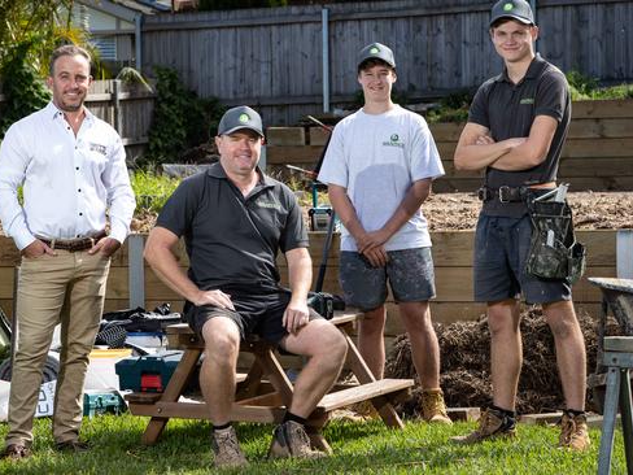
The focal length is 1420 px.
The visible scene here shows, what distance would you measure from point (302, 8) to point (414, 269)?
13.5m

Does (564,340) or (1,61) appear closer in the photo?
(564,340)

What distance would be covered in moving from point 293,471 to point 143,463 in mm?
815

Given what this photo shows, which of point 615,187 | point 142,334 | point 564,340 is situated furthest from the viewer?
point 615,187

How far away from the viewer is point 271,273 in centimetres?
669

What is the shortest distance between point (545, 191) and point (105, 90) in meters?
13.2

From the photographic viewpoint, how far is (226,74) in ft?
69.1

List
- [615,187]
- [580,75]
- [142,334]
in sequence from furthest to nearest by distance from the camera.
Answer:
[580,75] → [615,187] → [142,334]

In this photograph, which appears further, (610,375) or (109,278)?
(109,278)

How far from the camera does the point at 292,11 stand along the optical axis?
66.9 feet

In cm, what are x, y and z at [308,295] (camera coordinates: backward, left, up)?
(-695, 4, -28)

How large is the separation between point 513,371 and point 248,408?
4.04 ft

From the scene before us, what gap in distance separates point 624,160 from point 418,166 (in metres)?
7.92

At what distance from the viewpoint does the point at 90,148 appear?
673cm

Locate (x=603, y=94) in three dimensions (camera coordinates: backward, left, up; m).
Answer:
(-16.52, -3.35, 1.67)

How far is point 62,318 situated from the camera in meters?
6.81

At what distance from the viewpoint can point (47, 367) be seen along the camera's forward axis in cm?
838

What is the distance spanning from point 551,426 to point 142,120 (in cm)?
1377

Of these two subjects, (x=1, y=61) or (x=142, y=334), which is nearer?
(x=142, y=334)

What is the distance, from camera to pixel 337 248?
30.1ft

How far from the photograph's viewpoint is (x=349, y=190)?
7.42m

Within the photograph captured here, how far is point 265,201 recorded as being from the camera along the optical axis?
6710mm

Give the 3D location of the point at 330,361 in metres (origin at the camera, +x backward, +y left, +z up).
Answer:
(-6.35, -0.06, -0.56)
